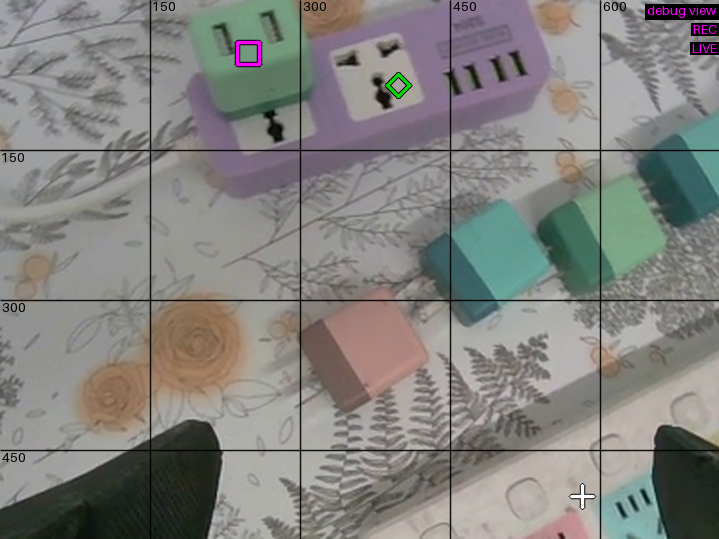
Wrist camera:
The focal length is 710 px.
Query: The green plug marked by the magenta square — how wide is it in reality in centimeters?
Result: Roughly 4.0 cm
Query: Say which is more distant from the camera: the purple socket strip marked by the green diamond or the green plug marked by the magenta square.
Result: The purple socket strip
